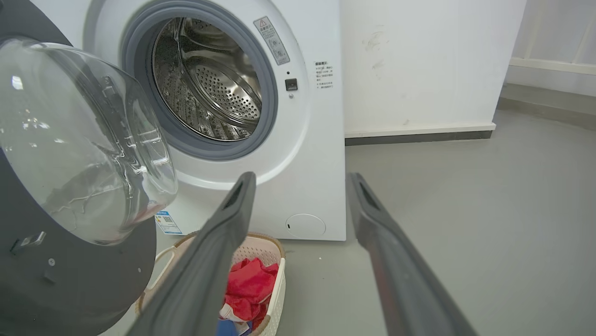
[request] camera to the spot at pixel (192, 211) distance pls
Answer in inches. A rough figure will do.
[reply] Around 27in.
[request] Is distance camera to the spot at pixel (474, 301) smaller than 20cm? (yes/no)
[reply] No.
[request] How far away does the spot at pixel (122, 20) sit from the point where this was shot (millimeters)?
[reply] Around 422mm.
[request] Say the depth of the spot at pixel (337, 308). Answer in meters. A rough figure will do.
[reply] Around 0.55m.
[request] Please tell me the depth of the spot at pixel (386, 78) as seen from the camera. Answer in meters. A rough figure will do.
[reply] Around 0.95m.
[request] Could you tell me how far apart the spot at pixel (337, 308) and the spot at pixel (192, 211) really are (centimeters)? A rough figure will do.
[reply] Around 48cm.
